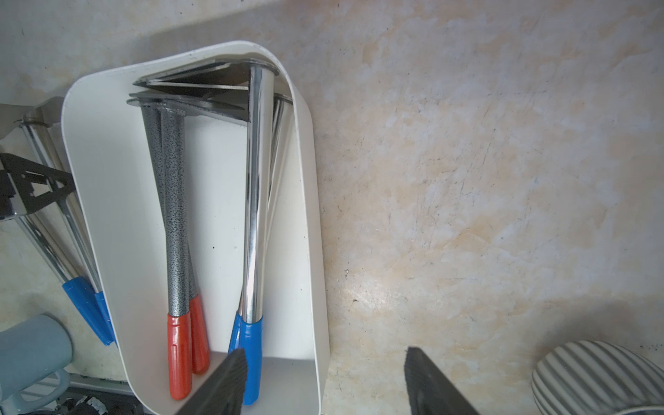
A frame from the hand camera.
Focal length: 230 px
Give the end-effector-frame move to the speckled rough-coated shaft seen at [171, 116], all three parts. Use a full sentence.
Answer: To bring the fingertips to the speckled rough-coated shaft seen at [171, 116], the gripper must move 16.8 cm left, 6.7 cm up and 20.1 cm forward.
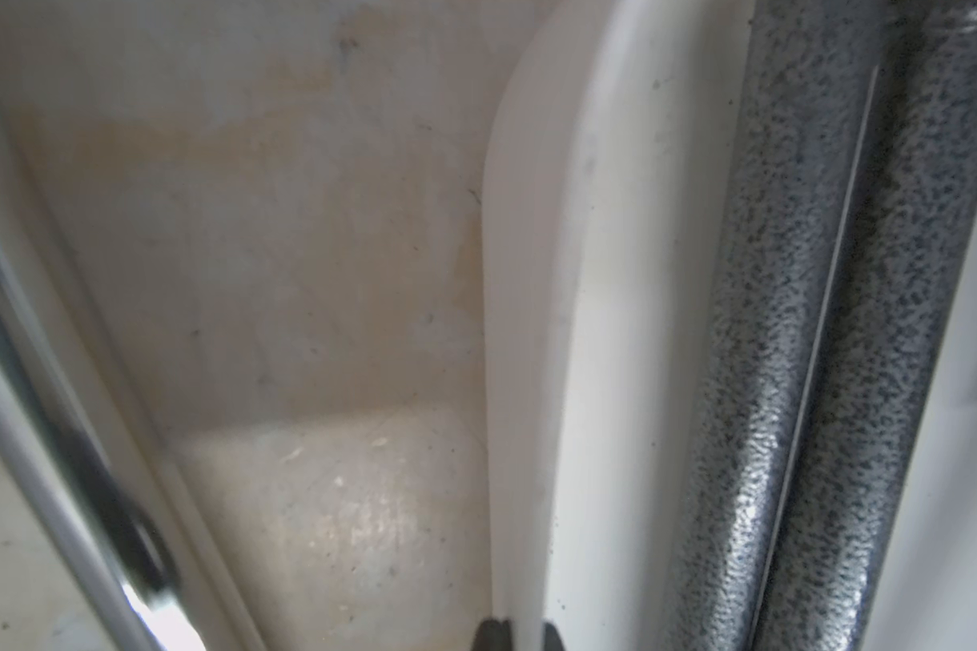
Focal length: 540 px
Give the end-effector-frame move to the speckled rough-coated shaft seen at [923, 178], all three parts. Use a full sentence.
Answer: To bring the fingertips to the speckled rough-coated shaft seen at [923, 178], the gripper must move 7.5 cm right, 6.6 cm up and 3.1 cm forward.
